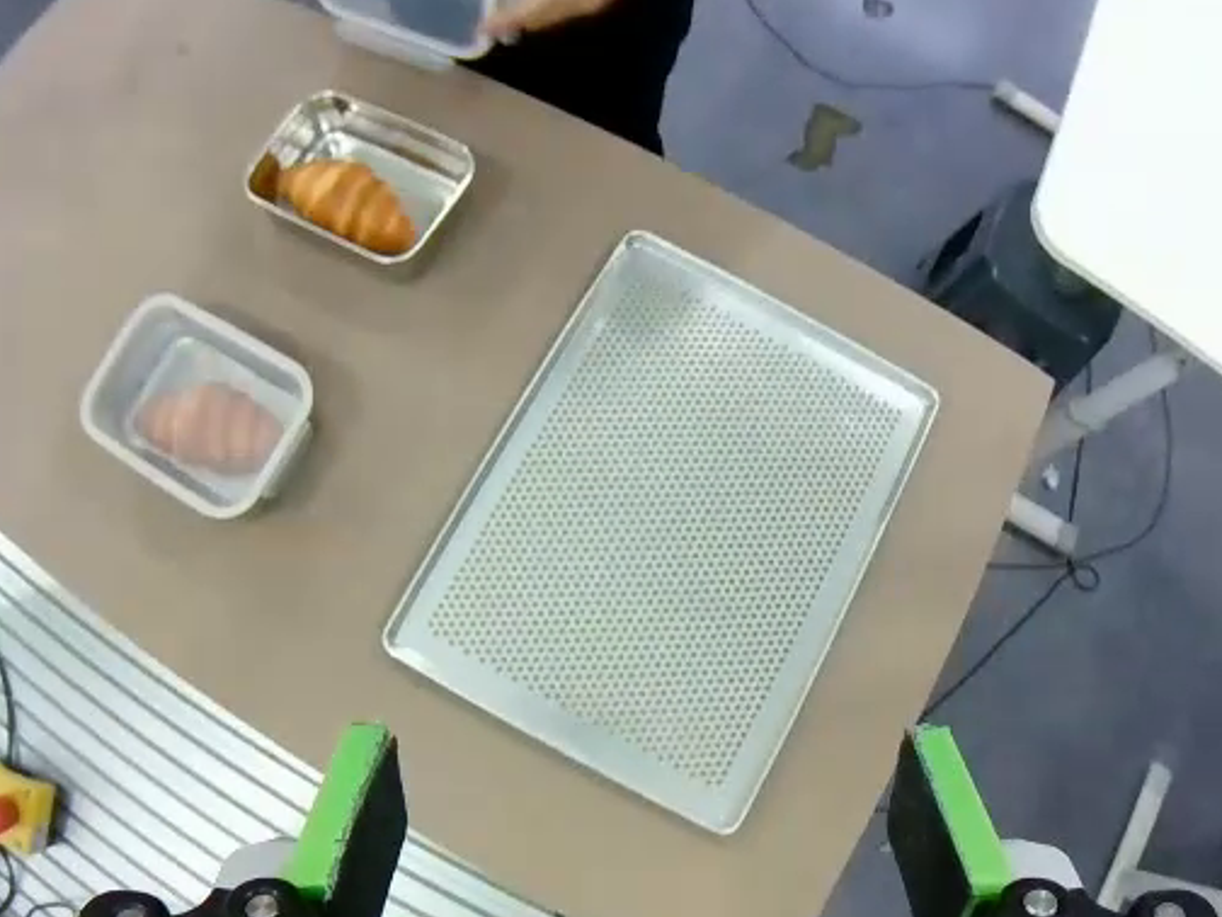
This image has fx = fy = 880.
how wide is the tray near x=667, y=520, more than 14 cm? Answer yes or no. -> yes
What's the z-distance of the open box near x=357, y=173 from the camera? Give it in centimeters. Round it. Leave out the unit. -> 69
